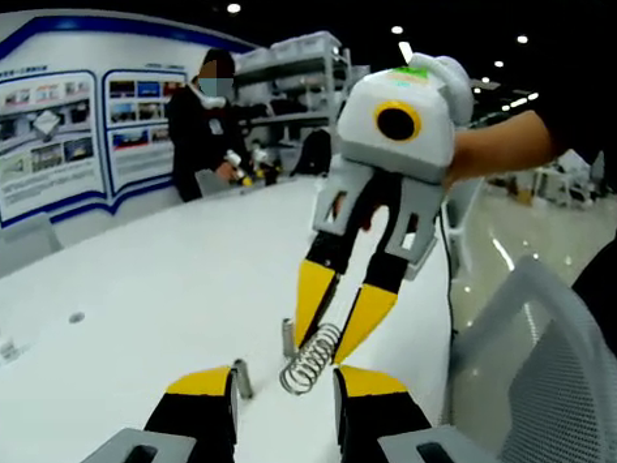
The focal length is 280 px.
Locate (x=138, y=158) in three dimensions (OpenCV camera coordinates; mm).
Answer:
(-1476, -662, 2043)

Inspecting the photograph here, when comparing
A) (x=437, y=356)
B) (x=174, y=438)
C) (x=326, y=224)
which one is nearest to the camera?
(x=174, y=438)

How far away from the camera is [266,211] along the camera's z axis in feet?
3.41

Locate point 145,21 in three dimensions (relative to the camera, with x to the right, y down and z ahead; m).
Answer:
(-1.473, -2.039, 1.709)

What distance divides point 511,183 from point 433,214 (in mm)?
5571

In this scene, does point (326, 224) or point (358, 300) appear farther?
point (326, 224)

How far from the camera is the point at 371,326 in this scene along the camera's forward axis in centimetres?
13.8

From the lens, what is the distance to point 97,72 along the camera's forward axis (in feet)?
4.84

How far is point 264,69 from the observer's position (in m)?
2.39

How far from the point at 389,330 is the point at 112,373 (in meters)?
0.41

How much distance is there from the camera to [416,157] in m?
0.16

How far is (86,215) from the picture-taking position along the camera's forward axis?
166.4 cm

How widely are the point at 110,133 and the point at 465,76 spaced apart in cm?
245.4

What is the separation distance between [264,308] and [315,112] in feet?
6.83

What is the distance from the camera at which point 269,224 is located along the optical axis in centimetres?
88.5

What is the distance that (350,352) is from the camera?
0.14 m

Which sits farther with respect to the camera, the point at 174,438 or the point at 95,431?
the point at 95,431

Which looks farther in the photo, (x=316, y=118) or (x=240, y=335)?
(x=316, y=118)

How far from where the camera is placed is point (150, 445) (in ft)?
0.15

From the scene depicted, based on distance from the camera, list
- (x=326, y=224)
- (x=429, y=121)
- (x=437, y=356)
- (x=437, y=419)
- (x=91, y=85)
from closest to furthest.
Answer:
1. (x=429, y=121)
2. (x=326, y=224)
3. (x=437, y=419)
4. (x=437, y=356)
5. (x=91, y=85)

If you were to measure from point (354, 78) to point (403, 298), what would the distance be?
10.594 feet

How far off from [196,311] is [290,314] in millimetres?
164

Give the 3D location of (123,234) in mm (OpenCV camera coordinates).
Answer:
(-696, 6, 875)
